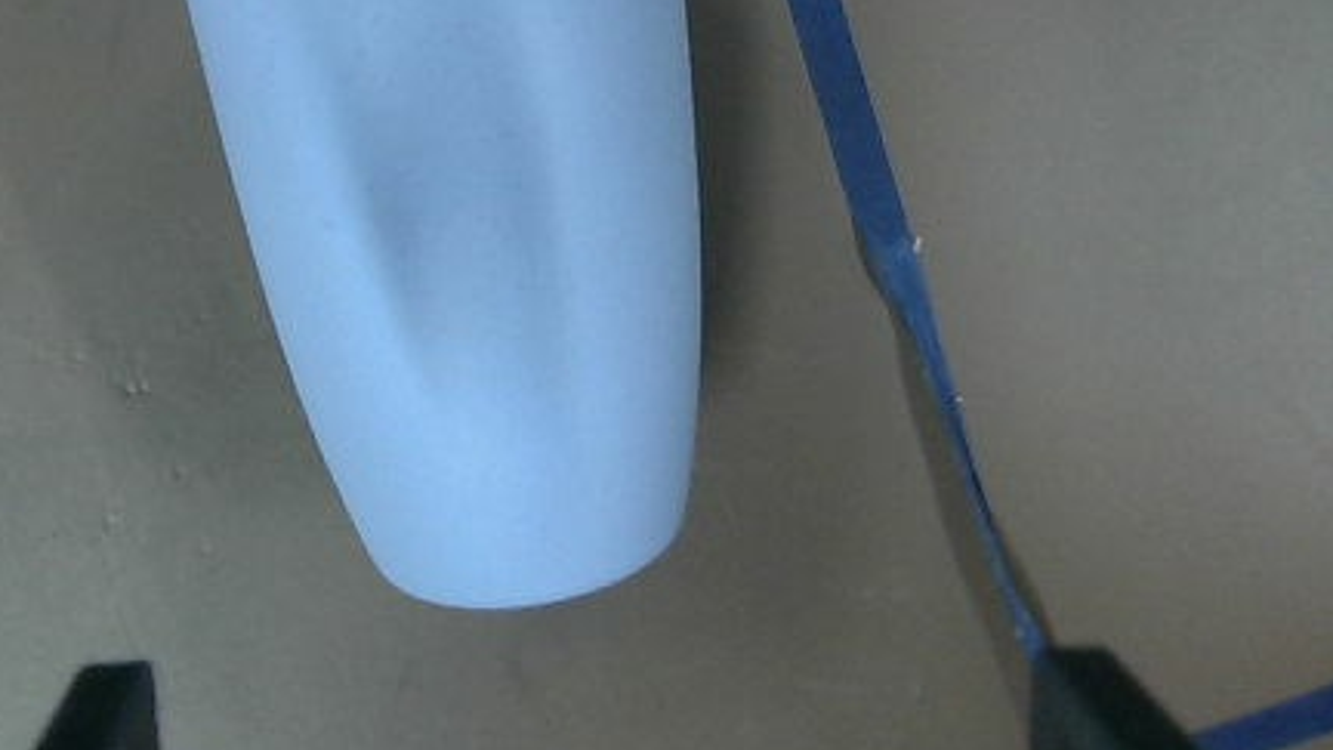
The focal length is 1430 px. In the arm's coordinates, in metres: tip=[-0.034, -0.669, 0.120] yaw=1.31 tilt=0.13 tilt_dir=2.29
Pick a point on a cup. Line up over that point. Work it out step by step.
Cup: pixel (455, 87)
Spot straight below the gripper: (536, 559)
Error right in the image ≈ -0.011 m
Error up in the image ≈ 0.069 m
Image right, in the arm's axes = (cos(yaw), sin(yaw)) = (cos(1.31), sin(1.31)) = (0.258, 0.966)
Image up, in the arm's axes = (-sin(yaw), cos(yaw)) = (-0.966, 0.258)
Move = error right · image right + error up · image up = -0.011 · (0.258, 0.966) + 0.069 · (-0.966, 0.258) = (-0.069, 0.007) m
New position = tip + move = (-0.034, -0.669) + (-0.069, 0.007) = (-0.103, -0.662) m
Distance to move = √((-0.069)² + 0.007²) = 0.069 m
Already lined up (within 0.02 m)? 0.069 ≥ 0.02, so no
